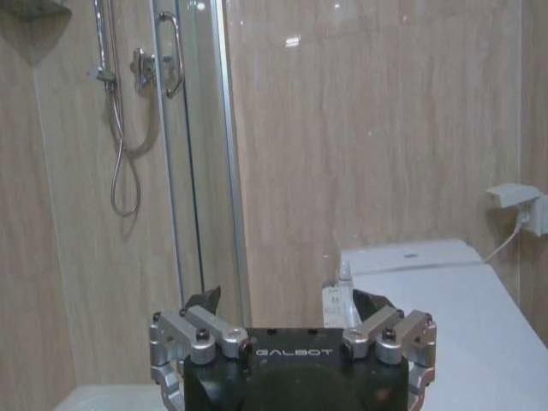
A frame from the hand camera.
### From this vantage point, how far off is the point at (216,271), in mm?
1107mm

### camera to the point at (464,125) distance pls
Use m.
1.050m

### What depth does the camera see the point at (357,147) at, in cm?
109.5cm

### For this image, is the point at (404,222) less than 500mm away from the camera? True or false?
false

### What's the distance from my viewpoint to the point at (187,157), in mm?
1001mm

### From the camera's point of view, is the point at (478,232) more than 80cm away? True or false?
true

